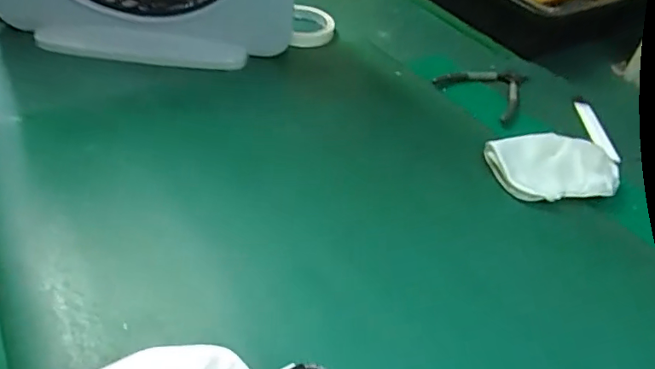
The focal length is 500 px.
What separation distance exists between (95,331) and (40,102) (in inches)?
11.68

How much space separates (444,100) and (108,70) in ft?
1.373

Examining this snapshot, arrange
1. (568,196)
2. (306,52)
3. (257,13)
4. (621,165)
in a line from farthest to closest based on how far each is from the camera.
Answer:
(306,52)
(257,13)
(621,165)
(568,196)

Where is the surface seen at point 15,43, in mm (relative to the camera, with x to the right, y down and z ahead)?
(-377, -171, 599)

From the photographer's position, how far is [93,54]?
610 millimetres

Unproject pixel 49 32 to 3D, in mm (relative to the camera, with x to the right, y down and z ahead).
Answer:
(-338, -184, 602)

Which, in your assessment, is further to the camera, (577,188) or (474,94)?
(474,94)

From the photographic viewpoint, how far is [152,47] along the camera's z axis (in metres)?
0.615

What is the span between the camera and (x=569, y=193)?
505 millimetres

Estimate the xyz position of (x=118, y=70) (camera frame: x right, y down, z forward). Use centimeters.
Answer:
(-25.5, -13.9, 60.6)

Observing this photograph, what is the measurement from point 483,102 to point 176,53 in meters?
0.399

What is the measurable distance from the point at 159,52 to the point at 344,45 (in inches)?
10.05

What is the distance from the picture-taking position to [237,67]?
0.625 metres

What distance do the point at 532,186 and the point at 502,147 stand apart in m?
0.053

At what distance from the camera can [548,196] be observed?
0.503 metres

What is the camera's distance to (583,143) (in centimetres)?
54.8

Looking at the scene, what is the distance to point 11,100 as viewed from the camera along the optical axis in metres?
0.522

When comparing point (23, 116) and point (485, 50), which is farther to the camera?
point (485, 50)

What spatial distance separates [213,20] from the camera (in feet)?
1.989

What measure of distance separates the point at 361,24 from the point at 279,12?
0.218 metres

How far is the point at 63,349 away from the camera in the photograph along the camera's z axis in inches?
13.25

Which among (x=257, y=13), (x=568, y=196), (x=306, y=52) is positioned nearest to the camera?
(x=568, y=196)

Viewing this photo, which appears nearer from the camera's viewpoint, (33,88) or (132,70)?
(33,88)
